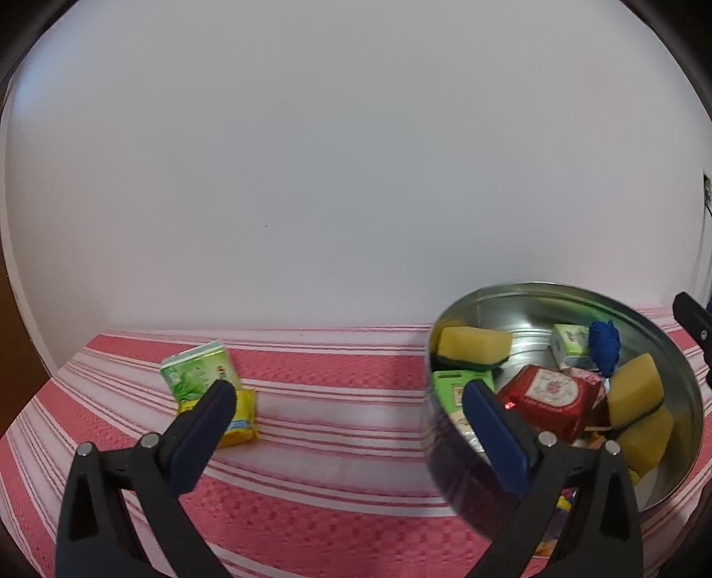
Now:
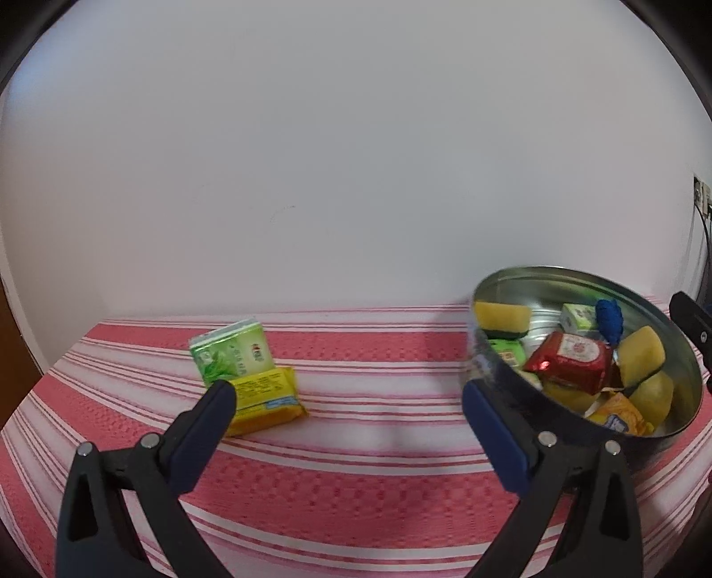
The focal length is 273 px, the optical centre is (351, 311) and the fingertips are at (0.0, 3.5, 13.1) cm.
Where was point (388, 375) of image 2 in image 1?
[348, 403]
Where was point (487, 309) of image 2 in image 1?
[454, 337]
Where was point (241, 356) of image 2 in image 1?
[207, 377]
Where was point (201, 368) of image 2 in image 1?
[171, 387]
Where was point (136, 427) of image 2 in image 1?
[118, 436]
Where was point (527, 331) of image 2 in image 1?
[507, 358]
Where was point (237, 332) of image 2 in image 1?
[204, 354]
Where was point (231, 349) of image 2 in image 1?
[197, 370]
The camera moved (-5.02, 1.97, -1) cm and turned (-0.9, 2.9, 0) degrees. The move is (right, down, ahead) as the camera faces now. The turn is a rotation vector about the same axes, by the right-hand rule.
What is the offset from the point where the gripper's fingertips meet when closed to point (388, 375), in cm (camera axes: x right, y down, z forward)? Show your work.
Same point in image 1: (348, 403)
Lens distortion: small
With the camera's turn undone = (348, 403) rotated by (0.9, -2.9, 0) degrees = (334, 398)
Parallax in x = 334 - 388 = -54 px
Pixels from centre = 334 - 351 = -17 px
Depth = (focal length × move right - pixels from centre × move ahead) / parallax = (273 × (-5.02) - (-17) × (-1)) / (-54) = (-1370.46 - 17) / (-54) = -1387.46 / (-54) = 25.7 cm
Right of the camera ≈ 3.6 cm
Down from the camera ≈ 6.2 cm
From the fingertips = (right, down, depth) - fingertips = (3.6, 6.2, 25.7) - (0.0, 3.5, 13.1) = (3.6, 2.7, 12.6) cm
Would the fingertips close on that exact spot? no
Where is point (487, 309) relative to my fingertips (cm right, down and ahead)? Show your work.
Same point in image 1: (454, 337)
Lens distortion: too large to triangulate
Depth by eye ≈ 22.4 cm
Right of the camera ≈ 12.2 cm
Down from the camera ≈ -0.2 cm
From the fingertips = (right, down, depth) - fingertips = (12.2, -0.2, 22.4) - (0.0, 3.5, 13.1) = (12.2, -3.7, 9.3) cm
Would the fingertips close on that exact spot? no
